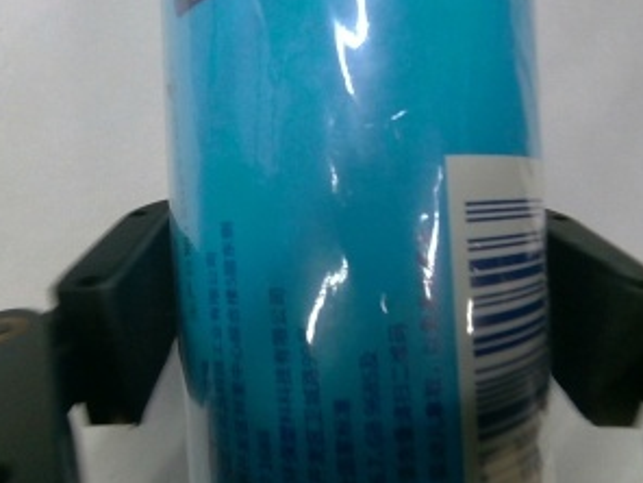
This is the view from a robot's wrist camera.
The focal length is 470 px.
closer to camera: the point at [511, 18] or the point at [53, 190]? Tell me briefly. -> The point at [511, 18] is closer.
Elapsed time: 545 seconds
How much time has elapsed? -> 545 seconds
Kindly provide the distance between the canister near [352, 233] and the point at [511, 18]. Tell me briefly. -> Approximately 3.8 cm.
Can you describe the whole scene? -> A shiny blue container with printed text and a barcode fills the middle of the view. Black gripper fingers are on either side of it, and the background is a plain pale surface.
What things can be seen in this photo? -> A labelled container and black gripper fingers
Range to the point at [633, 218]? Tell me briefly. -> Roughly 11.2 cm.
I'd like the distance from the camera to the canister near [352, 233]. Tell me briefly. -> About 6.3 cm from the camera.
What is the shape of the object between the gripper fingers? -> Cylindrical
